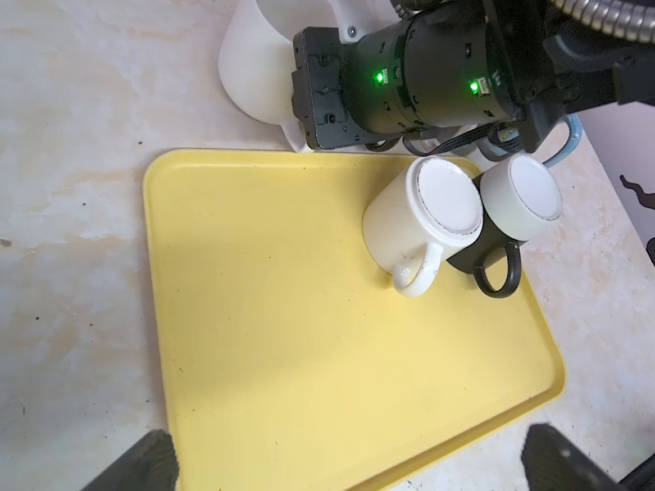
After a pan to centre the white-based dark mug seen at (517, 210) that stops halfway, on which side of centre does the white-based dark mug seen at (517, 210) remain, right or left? right
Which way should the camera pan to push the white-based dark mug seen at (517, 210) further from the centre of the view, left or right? left
